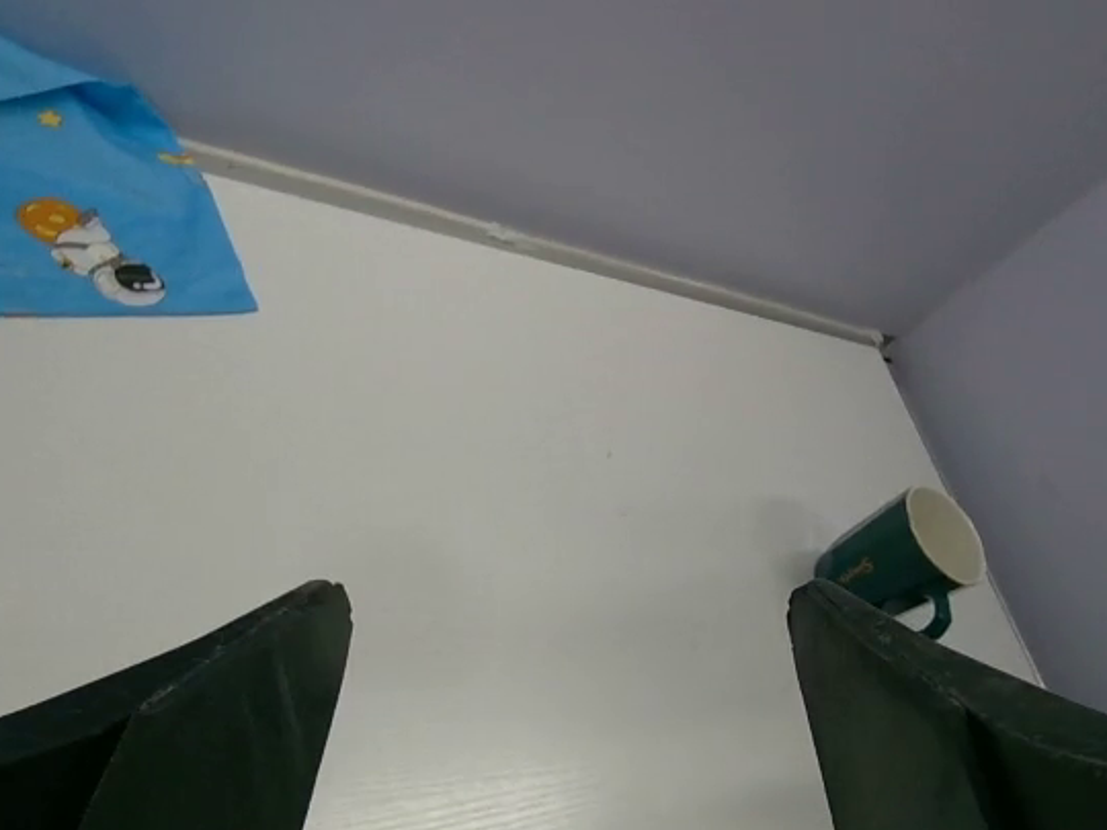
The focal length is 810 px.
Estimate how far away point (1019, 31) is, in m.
0.629
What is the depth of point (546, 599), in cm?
50.6
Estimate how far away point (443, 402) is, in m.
0.541
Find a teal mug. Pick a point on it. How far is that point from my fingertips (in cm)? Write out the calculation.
Where the fingertips would meet: pixel (568, 591), depth ≈ 14.9 cm
Teal mug: pixel (915, 552), depth ≈ 57.2 cm
Forward = object depth − fingertip depth = 57.2 − 14.9 = 42.3 cm
Right of the fingertips ≈ 23.1 cm
Down from the fingertips ≈ 1.9 cm
Distance = √(forward² + right² + down²) = √(42.3² + 23.1² + 1.9²) = 48.2 cm
